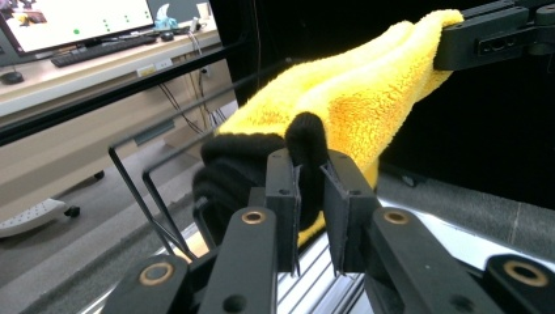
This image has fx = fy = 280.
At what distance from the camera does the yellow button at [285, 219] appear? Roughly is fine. Yellow button not found
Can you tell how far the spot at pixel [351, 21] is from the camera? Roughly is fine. 107 cm
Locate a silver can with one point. Not in the image
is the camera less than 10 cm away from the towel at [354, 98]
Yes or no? No
